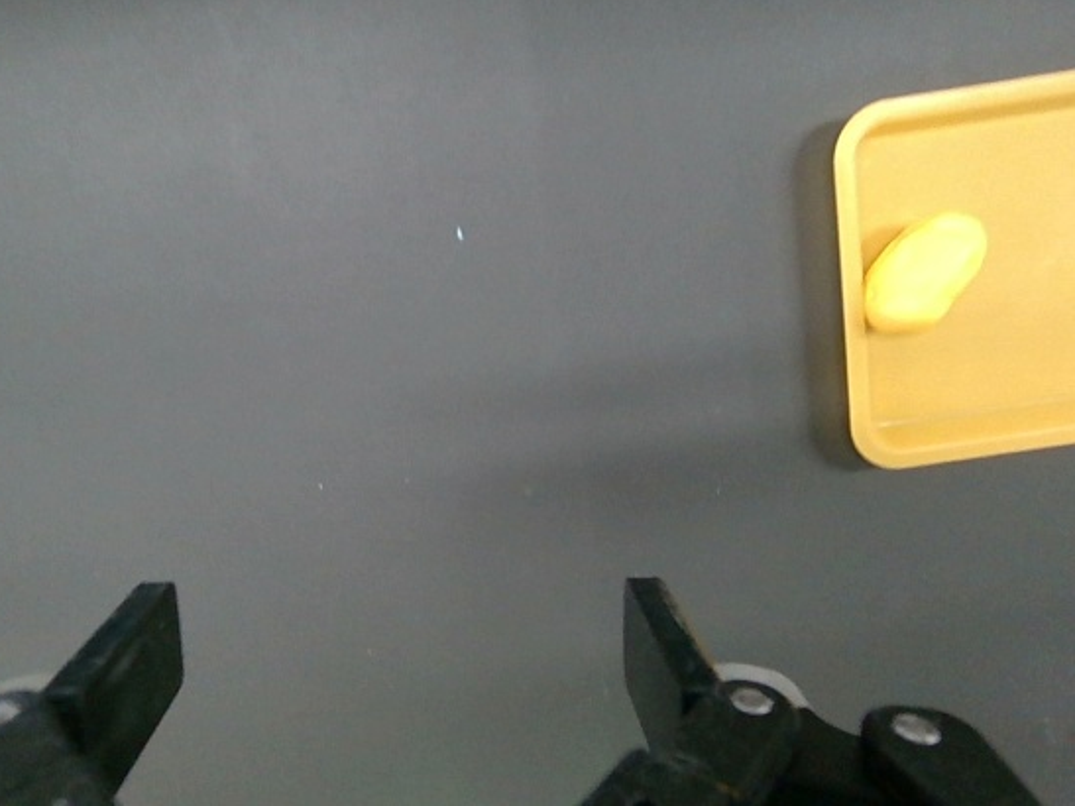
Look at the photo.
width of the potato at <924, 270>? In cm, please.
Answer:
5.7
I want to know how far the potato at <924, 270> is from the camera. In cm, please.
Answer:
50.0
